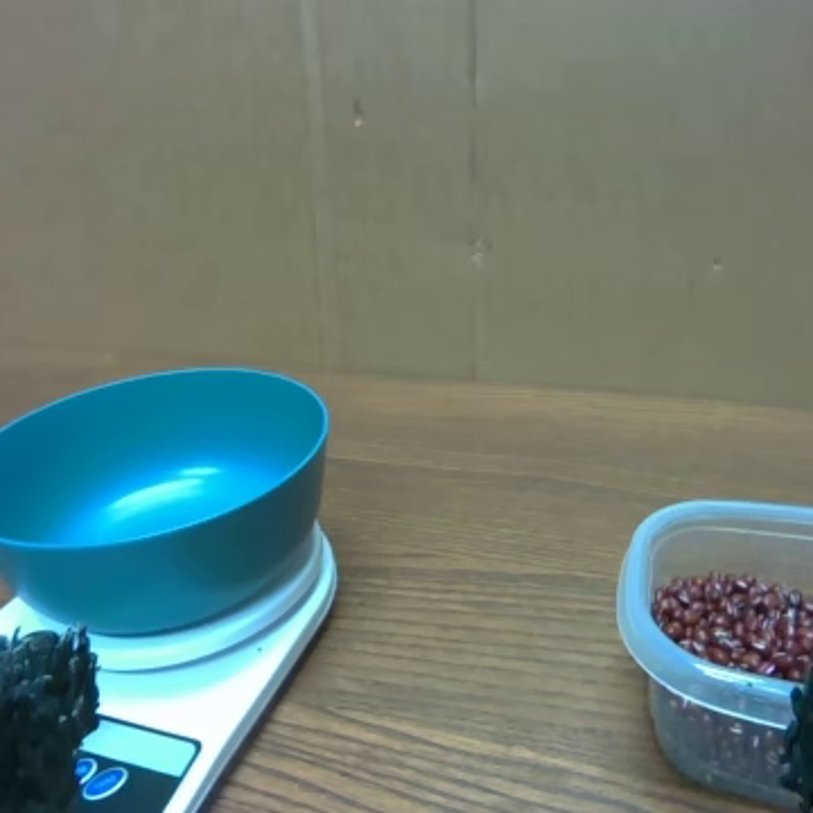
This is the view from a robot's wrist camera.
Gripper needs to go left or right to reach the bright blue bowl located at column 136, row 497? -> Looks like left.
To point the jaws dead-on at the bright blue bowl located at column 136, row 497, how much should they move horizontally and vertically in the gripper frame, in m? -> The gripper should go 0.177 m left and 0.143 m down.
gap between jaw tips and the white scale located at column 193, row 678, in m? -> 0.258 m away.
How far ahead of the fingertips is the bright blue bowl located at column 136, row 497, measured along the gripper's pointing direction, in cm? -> About 27.1 cm, forward only.
